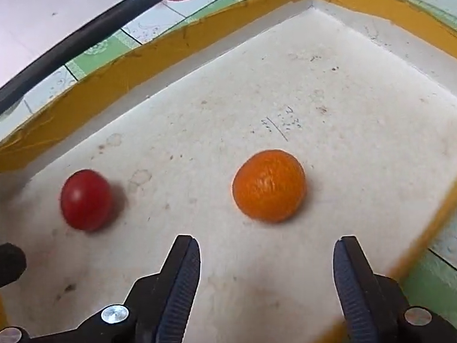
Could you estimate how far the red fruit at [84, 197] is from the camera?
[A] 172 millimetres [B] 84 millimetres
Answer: [A] 172 millimetres
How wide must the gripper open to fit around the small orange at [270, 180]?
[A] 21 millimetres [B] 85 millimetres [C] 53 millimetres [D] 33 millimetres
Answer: [D] 33 millimetres
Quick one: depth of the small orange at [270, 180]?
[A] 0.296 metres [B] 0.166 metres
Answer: [B] 0.166 metres
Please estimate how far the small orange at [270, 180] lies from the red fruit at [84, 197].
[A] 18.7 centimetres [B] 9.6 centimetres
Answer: [B] 9.6 centimetres
